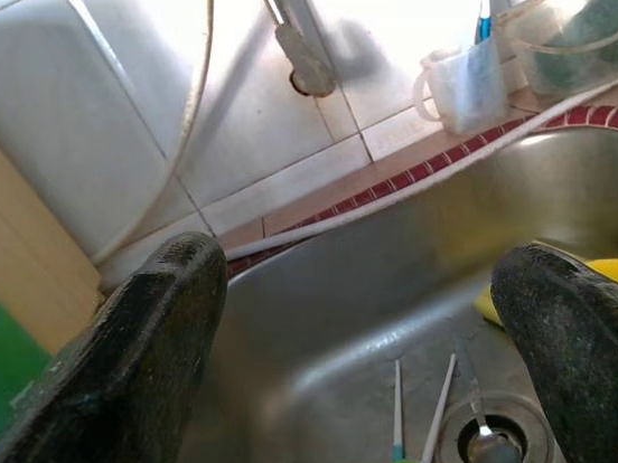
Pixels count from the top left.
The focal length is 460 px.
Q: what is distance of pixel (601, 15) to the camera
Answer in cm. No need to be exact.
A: 34
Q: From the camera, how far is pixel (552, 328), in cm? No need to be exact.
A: 8
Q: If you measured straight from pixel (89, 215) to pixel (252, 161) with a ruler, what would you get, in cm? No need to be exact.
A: 17
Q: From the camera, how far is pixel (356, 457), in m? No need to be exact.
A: 0.38
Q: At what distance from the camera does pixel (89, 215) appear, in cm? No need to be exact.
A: 47
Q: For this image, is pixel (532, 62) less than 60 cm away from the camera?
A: Yes
